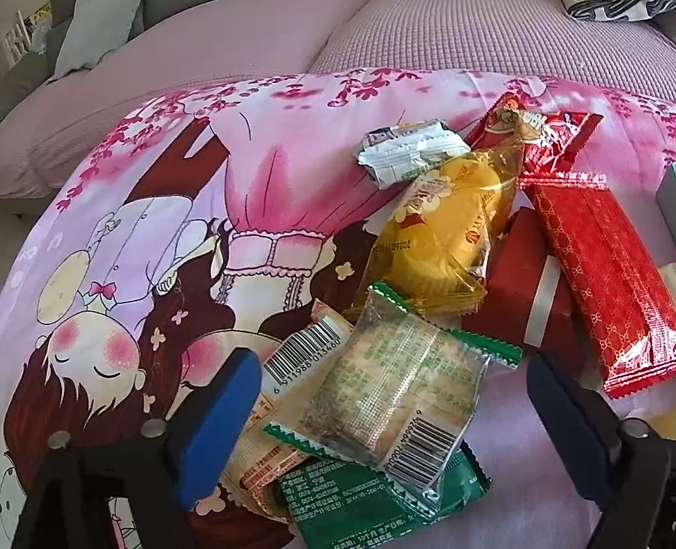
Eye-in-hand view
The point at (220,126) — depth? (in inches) 11.8 inches.
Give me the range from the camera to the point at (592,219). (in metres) 0.142 metres from the camera.
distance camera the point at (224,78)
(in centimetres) Somewhere near 42.6 centimetres.
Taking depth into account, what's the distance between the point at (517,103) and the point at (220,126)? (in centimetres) Looks like 24.7 centimetres.
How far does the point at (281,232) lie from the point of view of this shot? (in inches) It's roughly 8.6 inches from the lens.
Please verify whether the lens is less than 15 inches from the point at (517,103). Yes.
